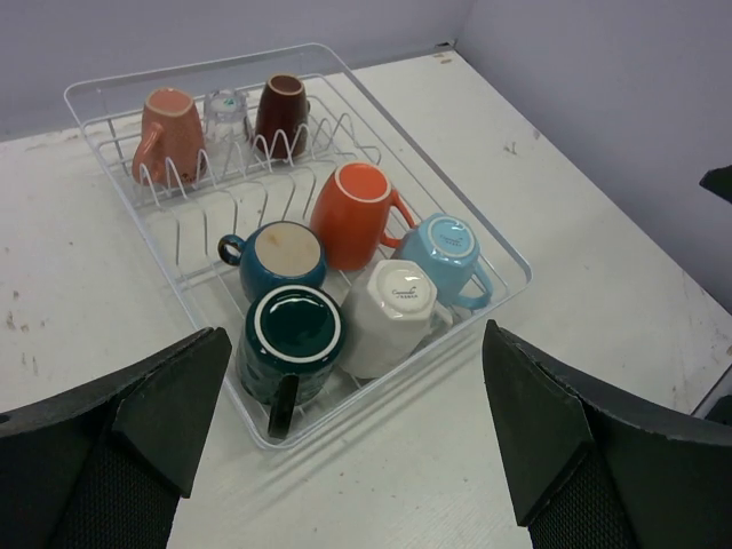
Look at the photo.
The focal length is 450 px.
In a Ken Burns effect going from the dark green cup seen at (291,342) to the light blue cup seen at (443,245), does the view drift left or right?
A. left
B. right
B

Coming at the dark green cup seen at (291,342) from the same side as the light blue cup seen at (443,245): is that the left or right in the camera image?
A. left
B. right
B

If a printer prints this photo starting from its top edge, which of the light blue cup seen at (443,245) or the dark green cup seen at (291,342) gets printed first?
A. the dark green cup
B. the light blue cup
B

